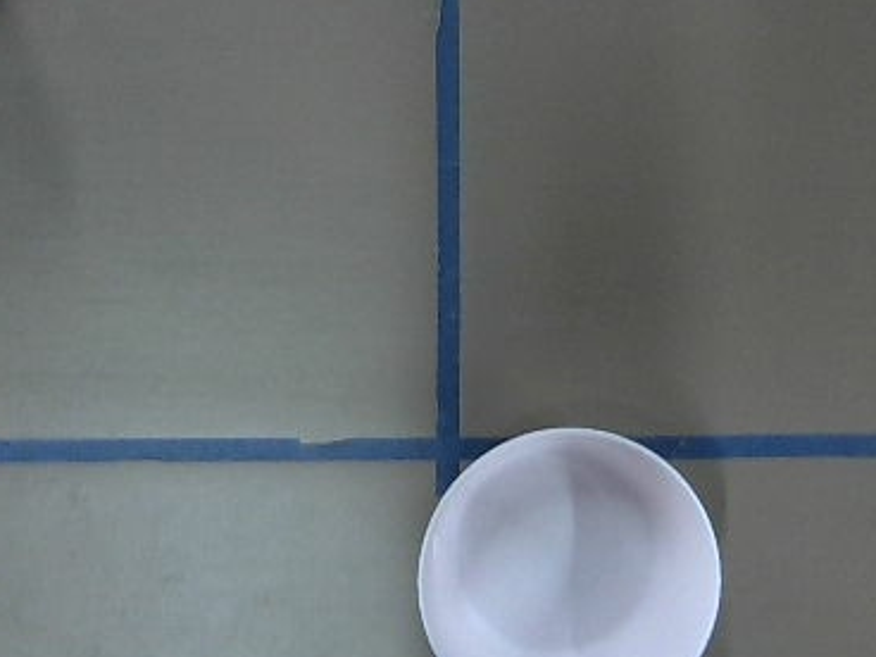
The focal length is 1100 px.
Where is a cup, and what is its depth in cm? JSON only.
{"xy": [567, 567], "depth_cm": 47.3}
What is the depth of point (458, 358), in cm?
46.9
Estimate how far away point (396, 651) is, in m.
0.48
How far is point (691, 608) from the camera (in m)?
0.44
